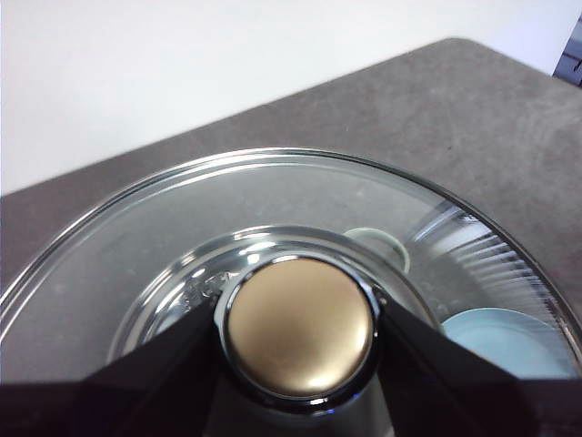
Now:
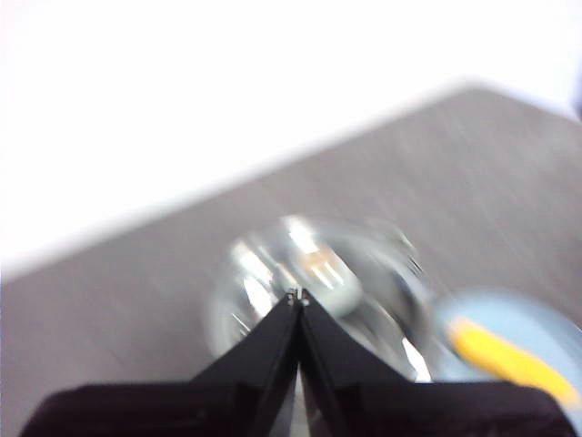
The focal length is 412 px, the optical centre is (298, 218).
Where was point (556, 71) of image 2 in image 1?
[539, 24]
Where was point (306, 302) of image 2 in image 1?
on the gripper
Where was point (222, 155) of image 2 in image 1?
[151, 103]
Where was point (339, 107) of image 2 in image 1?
[305, 49]
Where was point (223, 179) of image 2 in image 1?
[154, 136]
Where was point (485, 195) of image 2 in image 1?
[477, 172]
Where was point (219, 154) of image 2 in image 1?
[148, 102]
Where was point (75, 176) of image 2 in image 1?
out of view
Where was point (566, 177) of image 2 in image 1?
[566, 153]
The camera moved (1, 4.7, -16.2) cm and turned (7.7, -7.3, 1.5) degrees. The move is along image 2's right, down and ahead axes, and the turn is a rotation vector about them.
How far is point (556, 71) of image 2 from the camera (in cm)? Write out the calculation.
In image 1: (539, 24)
Lens distortion: small
Without the rotation = (539, 24) rotated by (-7.7, 7.3, -1.5) degrees = (594, 68)
Shift in x = 594 − 556 = 38 px
Pixels from centre = 594 − 298 = 296 px
Depth = (focal length × move right − pixels from centre × move ahead) / shift = (412 × 1 − 296 × (-16.2)) / 38 = (412 − (-4795.2)) / 38 = 5207.2 / 38 = 137.0 cm
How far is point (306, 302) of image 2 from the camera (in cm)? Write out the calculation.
In image 1: it moves with the camera, so can't triangulate
Depth by eye ≈ 11.9 cm
